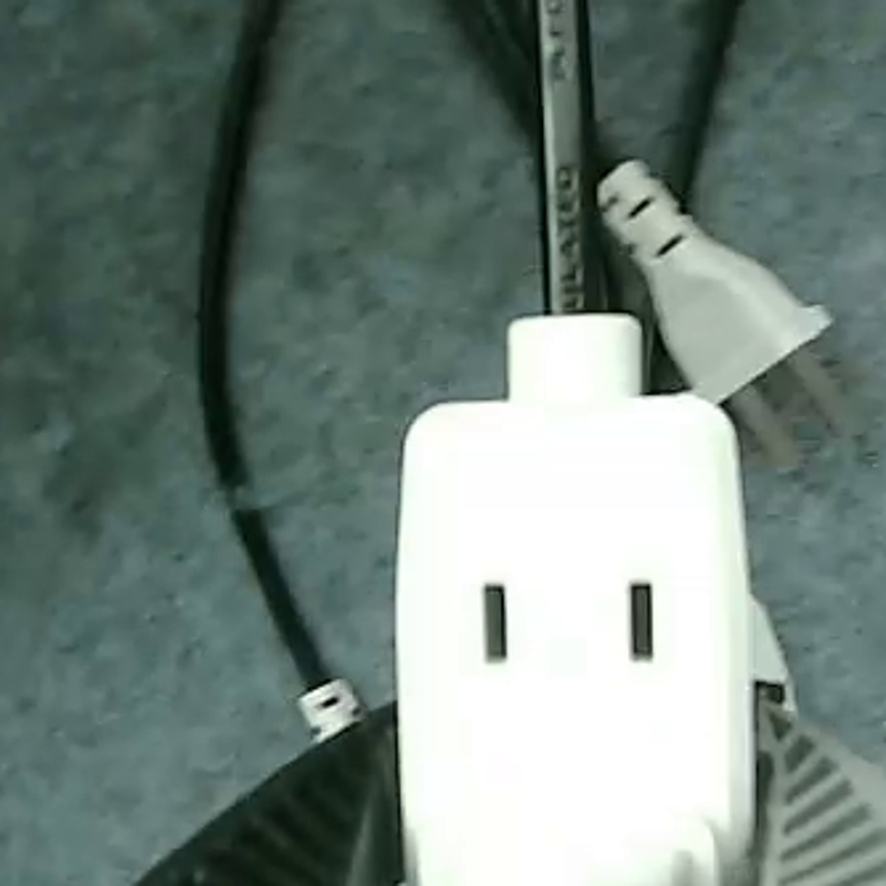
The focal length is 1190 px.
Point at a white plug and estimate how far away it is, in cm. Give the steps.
Location: (574, 619)
Edge pixels: (402, 718), (751, 735)
Span in the image = √((751 − 402)² + (735 − 718)²) = 349 px
Physical span ≈ 3.1 cm
Distance = focal length × physical span / span in the image = 1190 × 3.1 / 349 = 10.6 cm
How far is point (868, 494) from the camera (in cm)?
19.6
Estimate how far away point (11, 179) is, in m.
0.21
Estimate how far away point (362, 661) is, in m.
0.22
